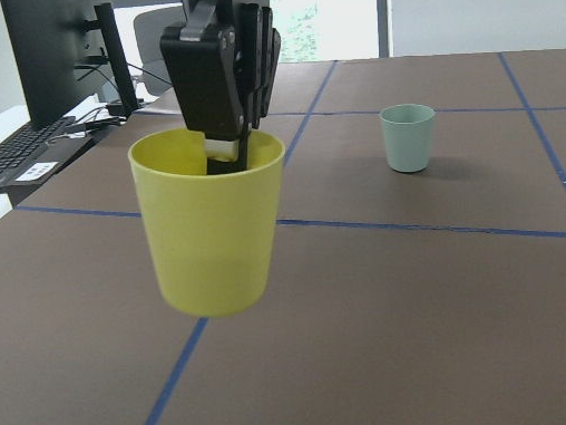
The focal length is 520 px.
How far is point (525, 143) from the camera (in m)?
0.80
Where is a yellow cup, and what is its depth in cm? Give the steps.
Location: (210, 224)
Endpoints: (144, 221), (274, 225)
Span in the image = sqrt((274 - 144)^2 + (225 - 221)^2) = 130 px
Physical span ≈ 6.8 cm
Depth = focal length * physical span / span in the image = 520 * 6.8 / 130 = 27.2 cm
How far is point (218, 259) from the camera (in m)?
0.26
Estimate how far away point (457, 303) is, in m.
0.51
